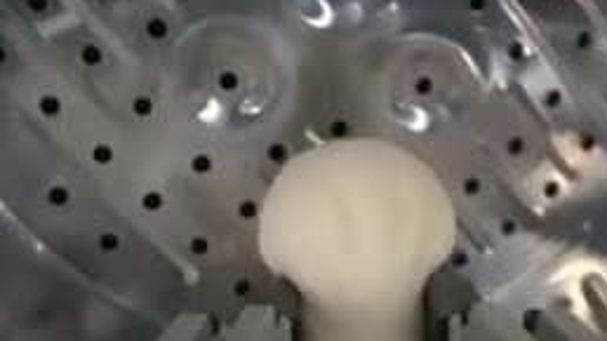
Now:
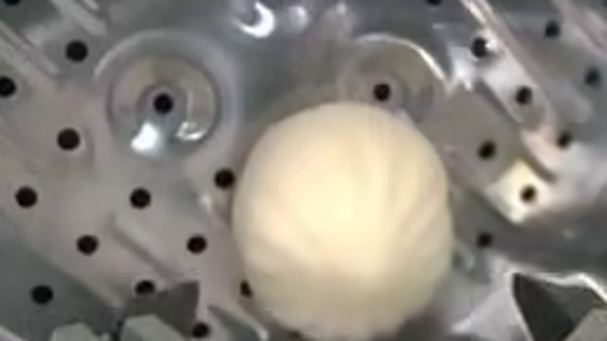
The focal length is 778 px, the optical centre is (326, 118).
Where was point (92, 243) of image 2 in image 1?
[157, 200]
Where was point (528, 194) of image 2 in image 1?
[551, 188]
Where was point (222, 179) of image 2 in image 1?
[274, 153]
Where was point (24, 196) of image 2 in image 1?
[100, 153]
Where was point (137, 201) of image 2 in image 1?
[199, 165]
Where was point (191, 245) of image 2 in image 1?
[243, 210]
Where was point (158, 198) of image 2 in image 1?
[217, 165]
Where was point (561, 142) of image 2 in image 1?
[584, 144]
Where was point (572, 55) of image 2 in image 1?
[602, 65]
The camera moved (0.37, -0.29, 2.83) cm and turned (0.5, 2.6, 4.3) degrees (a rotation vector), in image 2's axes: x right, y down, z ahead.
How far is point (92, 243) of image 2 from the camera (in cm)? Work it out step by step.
Same point in image 1: (157, 200)
Lens distortion: small
Corrected for the turn = (157, 200) rotated by (-0.5, -2.6, -4.3) degrees = (126, 222)
Shift in x = 126 - 92 = 34 px
Pixels from centre = 126 - 326 = -200 px
Depth = (focal length * move right - pixels from centre * move ahead) / shift = (778 * 0.37 - (-200) * 2.83) / 34 = (287.86 - (-566)) / 34 = 853.86 / 34 = 25.1 cm
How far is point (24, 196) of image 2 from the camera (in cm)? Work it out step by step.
Same point in image 1: (100, 153)
Lens distortion: small
Corrected for the turn = (100, 153) rotated by (-0.5, -2.6, -4.3) degrees = (65, 179)
Shift in x = 65 - 24 = 41 px
Pixels from centre = 65 - 326 = -261 px
Depth = (focal length * move right - pixels from centre * move ahead) / shift = (778 * 0.37 - (-261) * 2.83) / 41 = (287.86 - (-738.63)) / 41 = 1026.49 / 41 = 25.0 cm
